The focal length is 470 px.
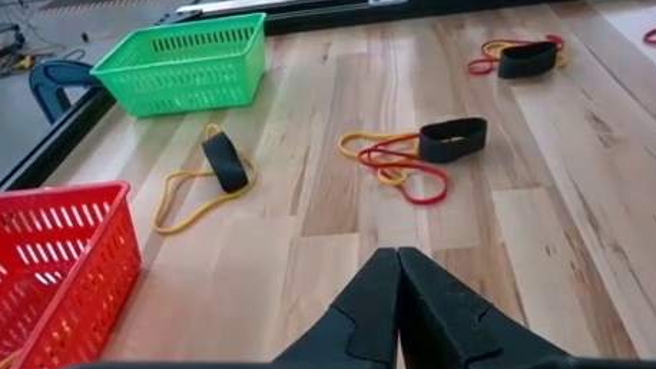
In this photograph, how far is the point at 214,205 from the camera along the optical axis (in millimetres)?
345

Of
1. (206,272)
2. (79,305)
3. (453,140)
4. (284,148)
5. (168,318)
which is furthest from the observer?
(284,148)

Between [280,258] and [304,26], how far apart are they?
1.306 ft

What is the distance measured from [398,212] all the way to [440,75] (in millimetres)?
201

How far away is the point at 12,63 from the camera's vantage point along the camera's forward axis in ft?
11.522

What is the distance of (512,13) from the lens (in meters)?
0.541

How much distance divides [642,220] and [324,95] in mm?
292

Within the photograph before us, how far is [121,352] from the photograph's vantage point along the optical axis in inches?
10.07

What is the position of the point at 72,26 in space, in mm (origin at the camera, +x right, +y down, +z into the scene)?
(-2048, -1273, 3856)

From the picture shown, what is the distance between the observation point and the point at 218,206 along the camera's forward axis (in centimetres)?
34.4

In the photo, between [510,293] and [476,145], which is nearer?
[510,293]

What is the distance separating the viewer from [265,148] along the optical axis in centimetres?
39.7

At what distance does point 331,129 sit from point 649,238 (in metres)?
0.247

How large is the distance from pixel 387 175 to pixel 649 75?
256 mm

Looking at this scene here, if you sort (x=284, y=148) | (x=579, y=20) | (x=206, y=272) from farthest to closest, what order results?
(x=579, y=20)
(x=284, y=148)
(x=206, y=272)

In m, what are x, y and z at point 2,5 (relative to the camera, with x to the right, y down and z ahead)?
(-2.908, -1.609, 4.330)

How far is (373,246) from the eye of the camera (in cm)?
28.5

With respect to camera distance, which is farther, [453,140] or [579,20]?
[579,20]

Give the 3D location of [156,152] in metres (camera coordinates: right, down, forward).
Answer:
(-0.150, -0.028, 0.420)

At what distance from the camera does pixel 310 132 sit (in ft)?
1.324

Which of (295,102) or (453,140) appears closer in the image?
(453,140)

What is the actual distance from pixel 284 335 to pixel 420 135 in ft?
0.561

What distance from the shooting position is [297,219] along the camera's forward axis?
1.041 feet
